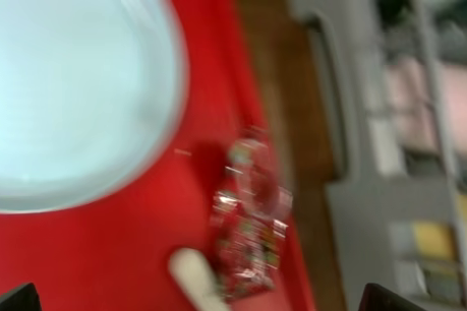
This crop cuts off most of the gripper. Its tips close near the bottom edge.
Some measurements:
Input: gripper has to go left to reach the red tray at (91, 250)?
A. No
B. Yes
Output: B
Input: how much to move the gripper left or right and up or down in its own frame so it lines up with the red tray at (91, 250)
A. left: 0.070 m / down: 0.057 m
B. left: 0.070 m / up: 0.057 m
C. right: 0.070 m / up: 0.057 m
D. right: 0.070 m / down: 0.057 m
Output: A
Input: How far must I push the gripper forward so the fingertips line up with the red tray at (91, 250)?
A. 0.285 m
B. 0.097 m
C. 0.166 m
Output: B
